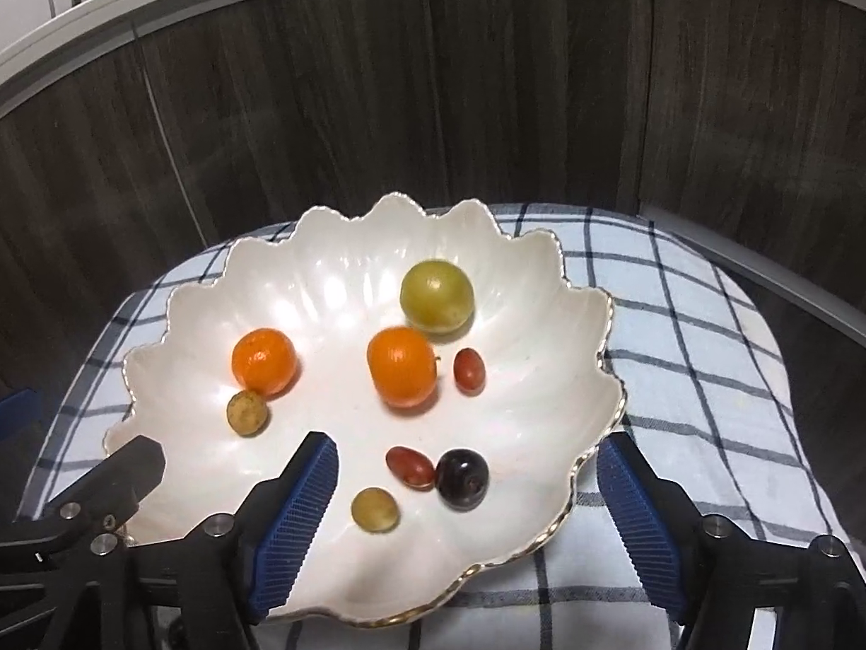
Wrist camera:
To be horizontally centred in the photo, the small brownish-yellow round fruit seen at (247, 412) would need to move right.
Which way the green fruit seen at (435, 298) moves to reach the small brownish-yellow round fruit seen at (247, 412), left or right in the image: left.
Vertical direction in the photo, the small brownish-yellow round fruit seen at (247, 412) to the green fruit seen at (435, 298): up.
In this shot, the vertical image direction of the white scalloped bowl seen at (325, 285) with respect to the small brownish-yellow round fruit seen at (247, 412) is up.
